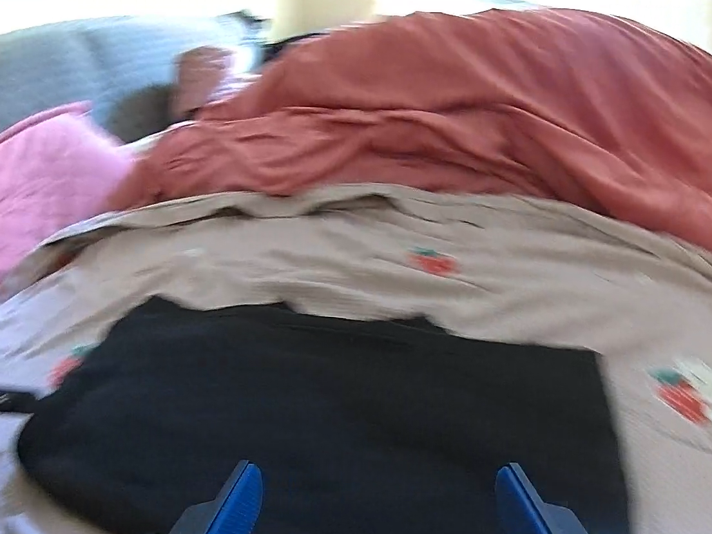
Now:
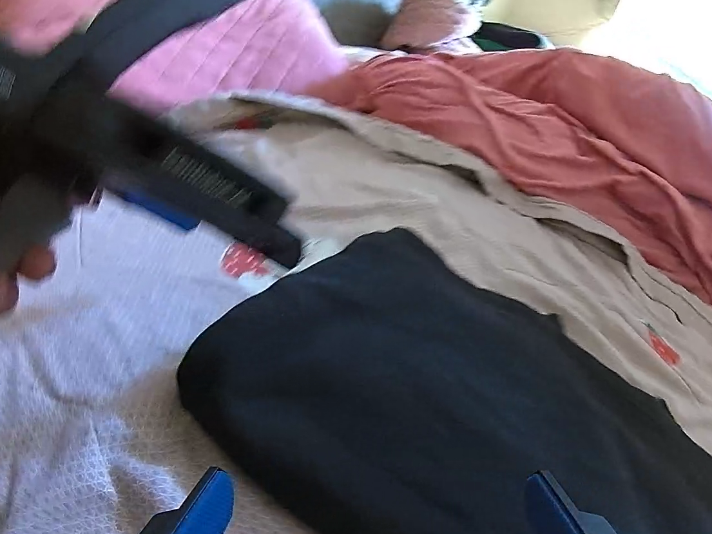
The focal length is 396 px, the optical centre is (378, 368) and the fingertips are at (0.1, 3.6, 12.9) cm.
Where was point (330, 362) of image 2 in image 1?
[88, 418]
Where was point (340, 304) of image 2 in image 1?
[93, 377]
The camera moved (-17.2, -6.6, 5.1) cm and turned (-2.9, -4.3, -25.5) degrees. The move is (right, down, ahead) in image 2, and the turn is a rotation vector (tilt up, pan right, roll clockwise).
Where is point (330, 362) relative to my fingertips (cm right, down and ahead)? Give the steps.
Same point in image 1: (88, 418)
Lens distortion: too large to triangulate
Estimated depth ≈ 20.1 cm
Right of the camera = (x - centre x) × depth / focal length = (330 - 378) × 20.1 / 396 = -2.4 cm
Down from the camera = (y - centre y) × depth / focal length = (362 - 368) × 20.1 / 396 = -0.3 cm
Offset = (right, down, depth) - fingertips = (-2.4, -0.3, 20.1) - (0.1, 3.6, 12.9) = (-2.5, -3.9, 7.2) cm
Between the fingers? no
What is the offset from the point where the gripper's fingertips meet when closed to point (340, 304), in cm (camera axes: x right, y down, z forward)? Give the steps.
Same point in image 1: (93, 377)
Lens distortion: too large to triangulate
Estimated depth ≈ 22.7 cm
Right of the camera = (x - centre x) × depth / focal length = (340 - 378) × 22.7 / 396 = -2.2 cm
Down from the camera = (y - centre y) × depth / focal length = (304 - 368) × 22.7 / 396 = -3.7 cm
Offset = (right, down, depth) - fingertips = (-2.2, -3.7, 22.7) - (0.1, 3.6, 12.9) = (-2.3, -7.3, 9.8) cm
Between the fingers? no
